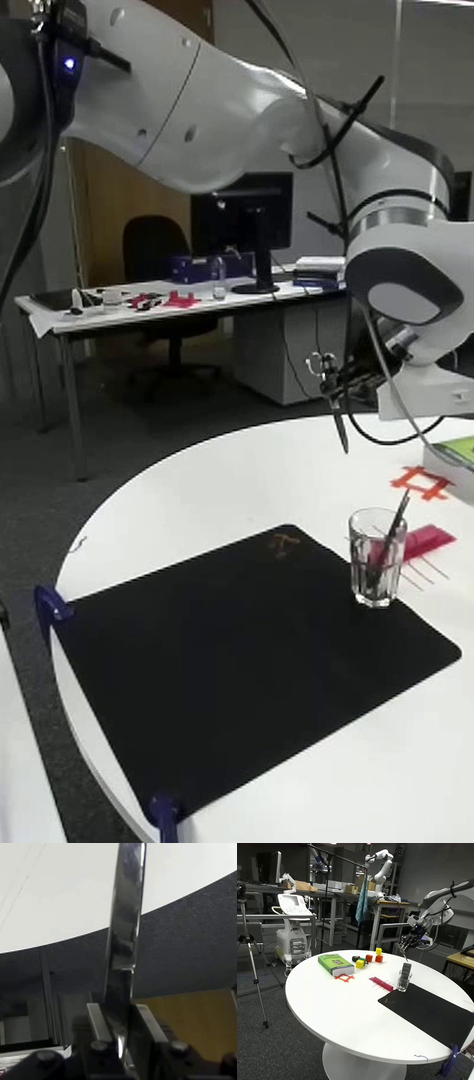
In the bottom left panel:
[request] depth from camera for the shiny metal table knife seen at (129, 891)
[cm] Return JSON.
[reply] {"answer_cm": 15.3}
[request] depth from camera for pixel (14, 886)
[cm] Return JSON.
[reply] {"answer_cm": 53.1}
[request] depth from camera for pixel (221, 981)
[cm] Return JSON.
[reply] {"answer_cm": 380.1}
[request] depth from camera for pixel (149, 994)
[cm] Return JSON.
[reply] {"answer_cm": 378.6}
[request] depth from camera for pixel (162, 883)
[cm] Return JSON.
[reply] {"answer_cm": 61.1}
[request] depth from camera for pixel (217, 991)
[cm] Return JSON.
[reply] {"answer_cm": 405.9}
